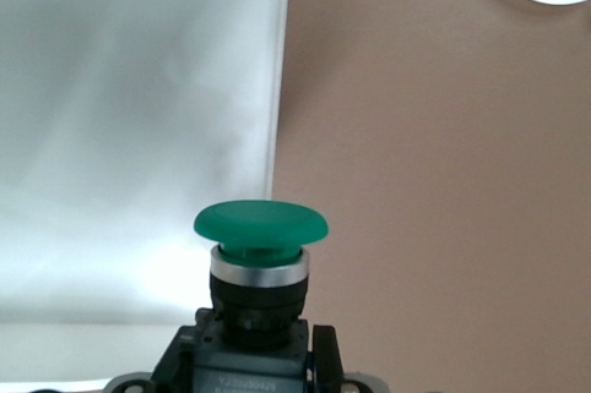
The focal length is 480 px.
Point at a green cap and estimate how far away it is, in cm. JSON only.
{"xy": [258, 233], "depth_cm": 12.9}
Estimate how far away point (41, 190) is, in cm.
24.5
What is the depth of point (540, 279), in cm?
38.8
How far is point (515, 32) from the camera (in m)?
0.36
